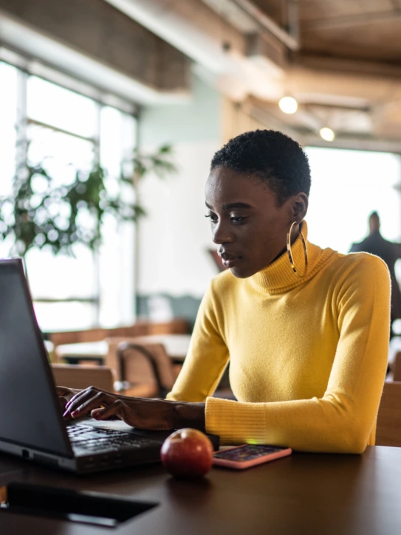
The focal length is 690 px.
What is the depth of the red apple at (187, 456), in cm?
96.2
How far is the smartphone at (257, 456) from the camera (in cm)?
108.7
